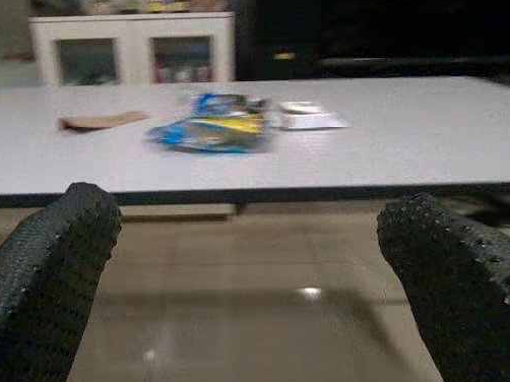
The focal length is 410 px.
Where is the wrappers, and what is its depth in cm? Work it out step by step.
Pixel: (212, 128)
Edges: (170, 123), (268, 123)
Apparent size = 268 − 170 = 98 px
True size ≈ 13.5 cm
Distance = focal length × true size ÷ apparent size = 410 × 13.5 ÷ 98 = 56.5 cm
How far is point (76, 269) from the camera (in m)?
0.077
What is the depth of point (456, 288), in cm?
7.4
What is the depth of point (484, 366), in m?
0.067
